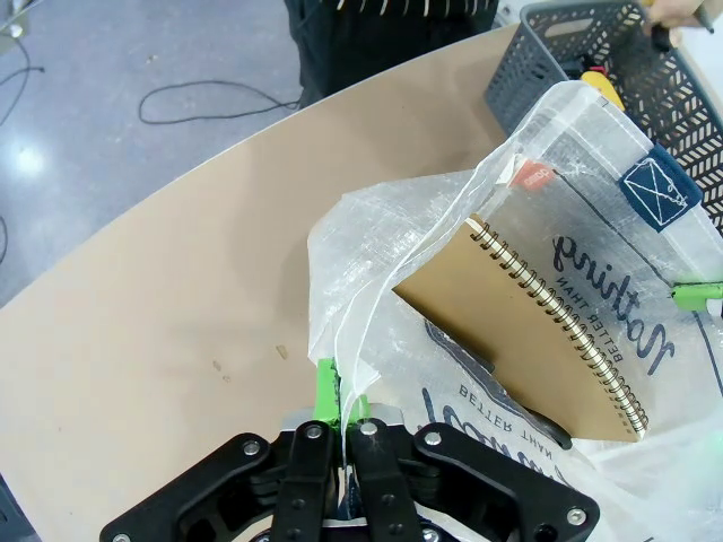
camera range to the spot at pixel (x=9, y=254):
46 in
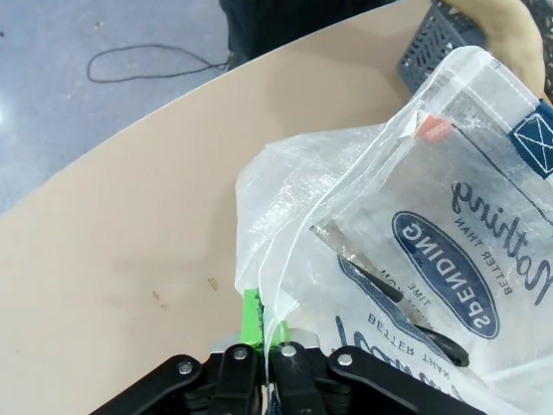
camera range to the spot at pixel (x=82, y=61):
52 in
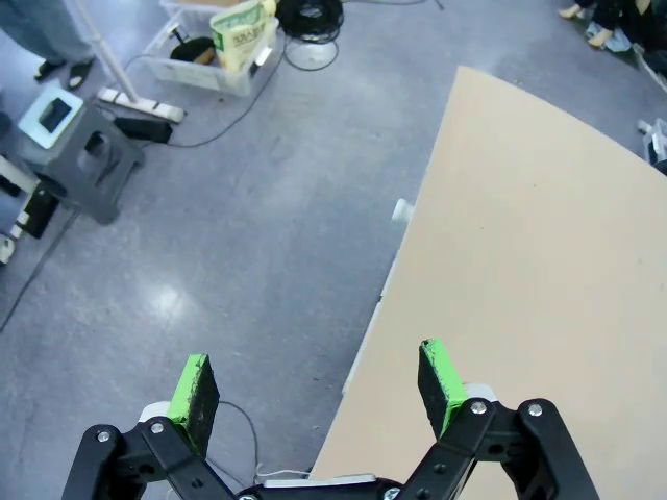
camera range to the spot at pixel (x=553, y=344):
14 in
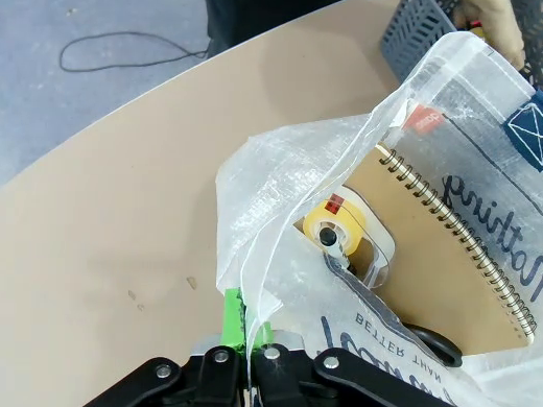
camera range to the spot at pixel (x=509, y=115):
7 in
